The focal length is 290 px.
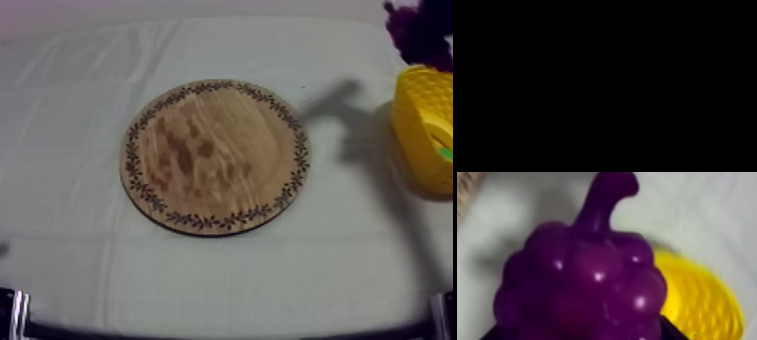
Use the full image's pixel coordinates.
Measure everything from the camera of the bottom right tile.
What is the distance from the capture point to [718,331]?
0.308m

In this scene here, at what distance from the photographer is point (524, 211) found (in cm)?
31.2

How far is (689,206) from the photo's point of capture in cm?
35.8

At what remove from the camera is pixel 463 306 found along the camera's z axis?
0.303m

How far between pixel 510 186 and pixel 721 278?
0.957 feet

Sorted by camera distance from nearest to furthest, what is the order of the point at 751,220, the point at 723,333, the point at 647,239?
the point at 723,333, the point at 647,239, the point at 751,220

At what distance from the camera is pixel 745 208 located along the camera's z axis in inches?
14.95

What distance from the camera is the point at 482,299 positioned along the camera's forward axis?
1.009ft

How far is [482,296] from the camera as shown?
12.09 inches

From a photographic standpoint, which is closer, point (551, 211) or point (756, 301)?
point (551, 211)

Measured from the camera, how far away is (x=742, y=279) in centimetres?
38.8

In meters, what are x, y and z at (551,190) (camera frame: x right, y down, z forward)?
(-0.061, -0.073, 0.317)

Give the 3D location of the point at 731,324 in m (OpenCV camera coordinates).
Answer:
(0.136, 0.074, 0.293)

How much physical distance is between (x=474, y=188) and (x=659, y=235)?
8.67 inches

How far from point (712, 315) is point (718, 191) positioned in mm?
165

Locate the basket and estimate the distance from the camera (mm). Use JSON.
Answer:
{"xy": [703, 311], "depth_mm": 331}
